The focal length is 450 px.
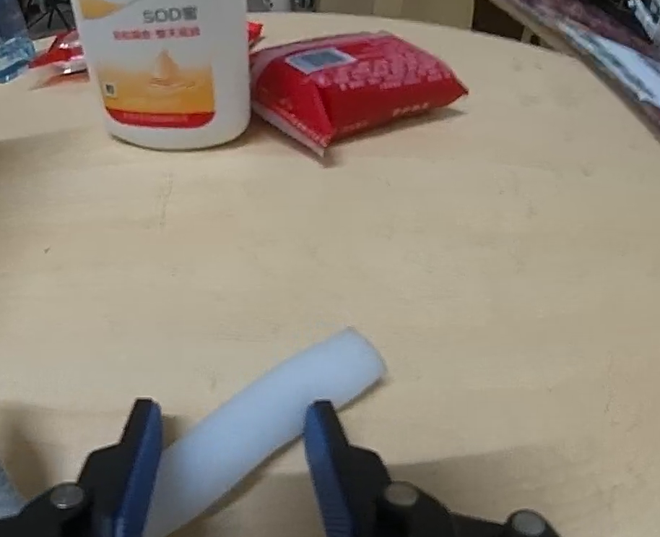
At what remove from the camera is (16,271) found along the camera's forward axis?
14.8 centimetres

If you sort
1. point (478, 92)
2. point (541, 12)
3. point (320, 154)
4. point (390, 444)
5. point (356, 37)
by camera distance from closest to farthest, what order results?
1. point (390, 444)
2. point (320, 154)
3. point (356, 37)
4. point (478, 92)
5. point (541, 12)

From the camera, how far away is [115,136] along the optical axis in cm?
21.0

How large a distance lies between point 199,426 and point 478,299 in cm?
11.4

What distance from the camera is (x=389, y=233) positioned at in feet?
0.606

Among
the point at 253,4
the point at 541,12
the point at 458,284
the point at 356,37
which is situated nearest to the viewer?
the point at 458,284

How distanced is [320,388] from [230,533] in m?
0.049

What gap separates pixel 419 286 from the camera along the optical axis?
6.67 inches

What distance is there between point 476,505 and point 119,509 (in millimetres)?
104

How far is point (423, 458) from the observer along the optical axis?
127 millimetres

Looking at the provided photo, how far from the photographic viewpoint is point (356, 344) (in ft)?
0.449

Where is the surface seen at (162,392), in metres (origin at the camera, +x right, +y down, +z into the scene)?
(-0.051, 0.039, 0.128)

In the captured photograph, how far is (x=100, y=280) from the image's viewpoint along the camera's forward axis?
0.496ft

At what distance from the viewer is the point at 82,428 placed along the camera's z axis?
11.5 cm

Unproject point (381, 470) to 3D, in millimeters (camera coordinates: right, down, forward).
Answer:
(13, 43, 89)

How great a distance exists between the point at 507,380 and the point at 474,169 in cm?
11.9

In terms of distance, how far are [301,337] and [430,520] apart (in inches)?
3.36

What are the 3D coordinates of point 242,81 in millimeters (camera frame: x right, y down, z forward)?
(-36, -86, 187)

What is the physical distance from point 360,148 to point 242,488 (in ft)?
0.553

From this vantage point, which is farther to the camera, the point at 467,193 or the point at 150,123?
the point at 467,193

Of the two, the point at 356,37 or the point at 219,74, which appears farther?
the point at 356,37

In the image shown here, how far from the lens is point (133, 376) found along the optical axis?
12.9cm

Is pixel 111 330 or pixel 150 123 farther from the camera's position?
pixel 150 123
